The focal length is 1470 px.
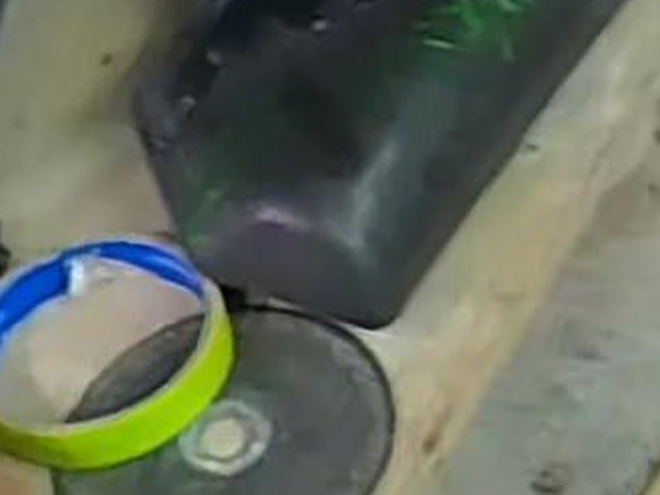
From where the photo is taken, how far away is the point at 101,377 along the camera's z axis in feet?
1.595

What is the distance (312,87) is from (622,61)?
0.463ft

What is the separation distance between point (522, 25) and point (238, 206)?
0.126 metres

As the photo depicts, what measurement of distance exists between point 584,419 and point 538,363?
0.184 feet

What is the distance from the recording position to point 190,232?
0.489 meters

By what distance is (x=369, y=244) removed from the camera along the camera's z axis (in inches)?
18.22

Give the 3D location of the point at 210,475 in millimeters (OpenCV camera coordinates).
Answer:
(-36, 69, 450)

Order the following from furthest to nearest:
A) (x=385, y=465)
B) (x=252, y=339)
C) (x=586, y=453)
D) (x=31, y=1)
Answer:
(x=586, y=453) > (x=31, y=1) > (x=252, y=339) > (x=385, y=465)

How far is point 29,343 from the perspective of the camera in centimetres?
49.7

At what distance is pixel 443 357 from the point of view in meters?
0.469

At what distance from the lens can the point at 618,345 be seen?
0.954 metres

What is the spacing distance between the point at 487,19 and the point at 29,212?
0.593ft

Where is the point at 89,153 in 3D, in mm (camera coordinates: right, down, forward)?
(-91, -35, 563)

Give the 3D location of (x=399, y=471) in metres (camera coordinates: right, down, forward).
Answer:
(0.021, 0.068, 0.443)

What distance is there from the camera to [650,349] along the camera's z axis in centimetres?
94.7

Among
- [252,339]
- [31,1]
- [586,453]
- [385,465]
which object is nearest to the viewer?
[385,465]

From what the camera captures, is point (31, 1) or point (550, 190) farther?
point (31, 1)

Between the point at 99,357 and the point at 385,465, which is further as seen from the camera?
the point at 99,357

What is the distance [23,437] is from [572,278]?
613 mm

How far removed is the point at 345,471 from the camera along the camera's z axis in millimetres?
444

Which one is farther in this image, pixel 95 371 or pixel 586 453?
pixel 586 453

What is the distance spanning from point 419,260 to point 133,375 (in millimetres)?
101

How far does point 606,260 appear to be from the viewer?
100.4 centimetres
